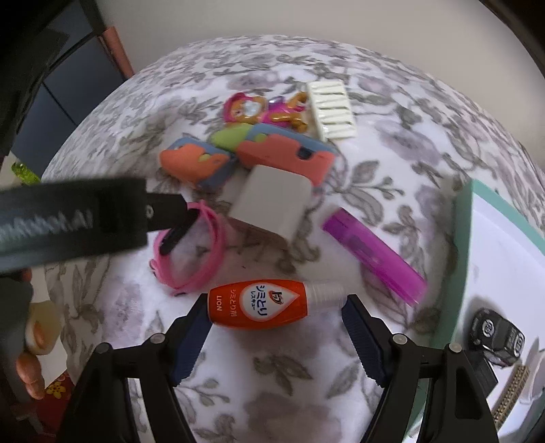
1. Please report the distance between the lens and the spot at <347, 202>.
That's 14.4 cm.
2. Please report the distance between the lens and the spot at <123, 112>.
That's 27.3 cm.
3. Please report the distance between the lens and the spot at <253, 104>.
That's 15.6 cm.
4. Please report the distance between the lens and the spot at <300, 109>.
That's 16.7 cm.
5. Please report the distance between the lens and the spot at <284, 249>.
That's 13.6 cm.
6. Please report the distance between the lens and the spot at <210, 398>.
That's 10.4 cm.
